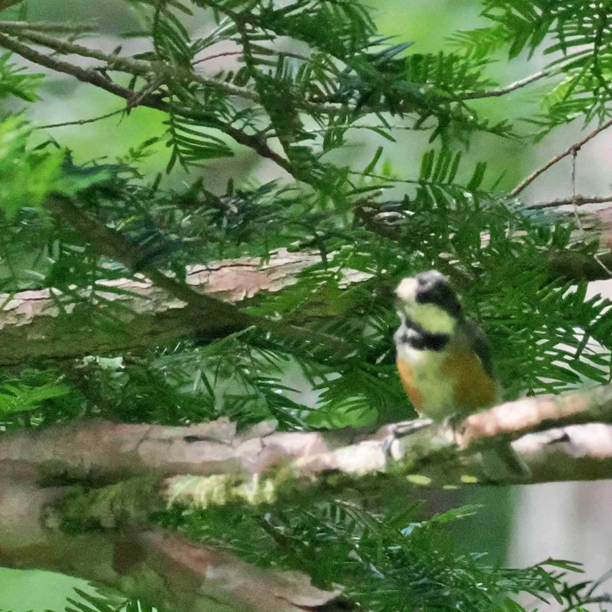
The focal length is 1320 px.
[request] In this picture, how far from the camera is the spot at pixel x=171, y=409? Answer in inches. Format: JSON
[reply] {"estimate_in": 32.0}
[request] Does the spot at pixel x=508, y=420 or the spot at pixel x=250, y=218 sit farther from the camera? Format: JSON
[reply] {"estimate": "spot at pixel x=250, y=218"}
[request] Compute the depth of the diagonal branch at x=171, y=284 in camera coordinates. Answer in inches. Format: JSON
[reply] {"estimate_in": 26.8}
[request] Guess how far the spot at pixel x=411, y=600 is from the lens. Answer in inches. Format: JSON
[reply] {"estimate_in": 29.8}
